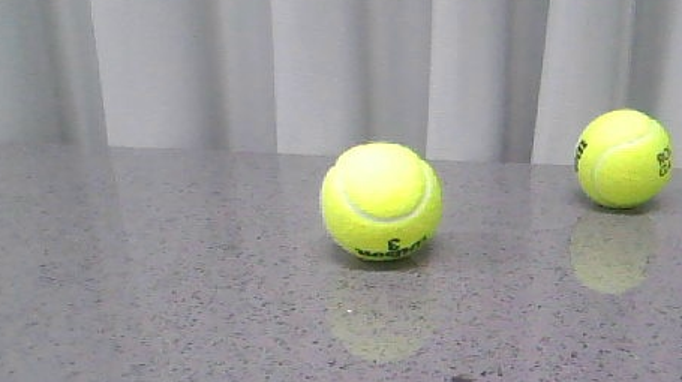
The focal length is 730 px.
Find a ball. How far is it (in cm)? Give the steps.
Location: (622, 149)
Endpoints: (622, 110), (622, 207)
Apparent span = 207 − 110 = 97 px
Actual span ≈ 6.4 cm
Distance = focal length × actual span ÷ apparent span = 730 × 6.4 ÷ 97 = 48.2 cm
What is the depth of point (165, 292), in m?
0.364
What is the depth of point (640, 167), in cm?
47.7
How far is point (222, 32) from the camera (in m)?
0.605
